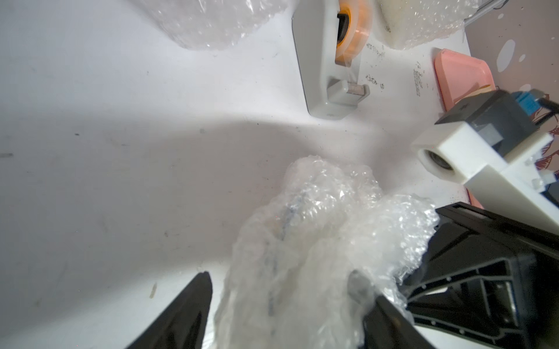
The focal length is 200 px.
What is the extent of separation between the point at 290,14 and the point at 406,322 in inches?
10.12

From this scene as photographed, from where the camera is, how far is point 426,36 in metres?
0.275

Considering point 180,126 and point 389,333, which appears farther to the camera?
point 180,126

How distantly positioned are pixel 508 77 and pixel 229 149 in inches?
27.94

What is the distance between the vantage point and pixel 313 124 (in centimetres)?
20.4

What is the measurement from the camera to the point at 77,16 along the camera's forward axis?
4.92 inches

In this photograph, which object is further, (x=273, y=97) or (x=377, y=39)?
(x=377, y=39)

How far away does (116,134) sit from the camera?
0.125m

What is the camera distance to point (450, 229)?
14.7 centimetres

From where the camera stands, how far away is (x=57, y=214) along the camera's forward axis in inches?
4.24

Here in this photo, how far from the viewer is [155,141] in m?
0.135

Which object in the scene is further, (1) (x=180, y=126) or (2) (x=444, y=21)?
(2) (x=444, y=21)

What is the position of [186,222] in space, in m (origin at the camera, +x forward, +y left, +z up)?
(0.137, 0.064, -0.034)

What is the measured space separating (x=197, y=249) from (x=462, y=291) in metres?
0.188

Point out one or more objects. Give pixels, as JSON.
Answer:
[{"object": "bubble wrap", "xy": [304, 230]}]

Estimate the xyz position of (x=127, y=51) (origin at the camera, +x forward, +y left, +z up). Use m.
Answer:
(0.135, 0.104, 0.078)

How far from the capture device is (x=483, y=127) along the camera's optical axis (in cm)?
10.9

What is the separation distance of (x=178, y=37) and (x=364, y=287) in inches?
6.78
